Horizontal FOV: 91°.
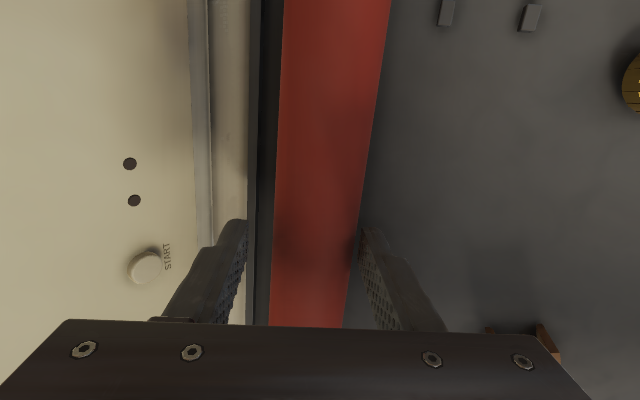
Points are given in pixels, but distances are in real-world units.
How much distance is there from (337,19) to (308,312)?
5.20 inches

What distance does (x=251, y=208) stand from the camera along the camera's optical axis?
0.193 meters

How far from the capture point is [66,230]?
0.479ft

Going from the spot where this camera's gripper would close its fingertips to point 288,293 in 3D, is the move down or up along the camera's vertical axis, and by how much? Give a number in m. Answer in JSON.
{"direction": "down", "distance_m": 0.027}

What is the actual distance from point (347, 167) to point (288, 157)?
1.03 inches

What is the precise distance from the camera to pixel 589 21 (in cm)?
13.2

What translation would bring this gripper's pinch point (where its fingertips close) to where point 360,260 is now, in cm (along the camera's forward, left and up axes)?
(-0.6, -2.8, -0.9)

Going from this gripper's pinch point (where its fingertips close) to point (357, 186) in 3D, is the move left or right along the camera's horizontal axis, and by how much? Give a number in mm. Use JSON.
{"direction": "right", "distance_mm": 25}

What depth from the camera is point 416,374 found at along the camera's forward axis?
0.211 ft

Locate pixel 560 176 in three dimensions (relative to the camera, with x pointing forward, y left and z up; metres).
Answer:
(0.153, -0.117, 0.011)

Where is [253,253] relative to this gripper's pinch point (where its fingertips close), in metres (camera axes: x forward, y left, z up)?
(0.042, 0.035, -0.014)

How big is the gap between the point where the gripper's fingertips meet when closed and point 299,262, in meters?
0.014

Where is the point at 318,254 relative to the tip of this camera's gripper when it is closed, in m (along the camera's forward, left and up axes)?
(-0.013, -0.007, -0.005)

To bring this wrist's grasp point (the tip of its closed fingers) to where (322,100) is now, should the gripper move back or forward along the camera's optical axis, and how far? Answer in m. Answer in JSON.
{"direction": "back", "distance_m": 0.038}

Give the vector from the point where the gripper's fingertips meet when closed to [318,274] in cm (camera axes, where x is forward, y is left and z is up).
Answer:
(-0.9, -0.7, -1.6)

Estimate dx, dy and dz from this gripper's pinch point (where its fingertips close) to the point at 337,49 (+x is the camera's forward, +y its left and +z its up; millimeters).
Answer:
(-44, -15, 77)

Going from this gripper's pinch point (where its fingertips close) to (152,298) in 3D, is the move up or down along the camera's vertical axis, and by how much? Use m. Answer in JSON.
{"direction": "down", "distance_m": 0.040}

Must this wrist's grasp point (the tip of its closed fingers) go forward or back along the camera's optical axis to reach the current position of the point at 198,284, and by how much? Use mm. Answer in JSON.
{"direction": "back", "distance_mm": 58}

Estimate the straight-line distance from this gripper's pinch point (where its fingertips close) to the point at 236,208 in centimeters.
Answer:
7.2

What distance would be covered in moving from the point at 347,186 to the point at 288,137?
3.4 centimetres
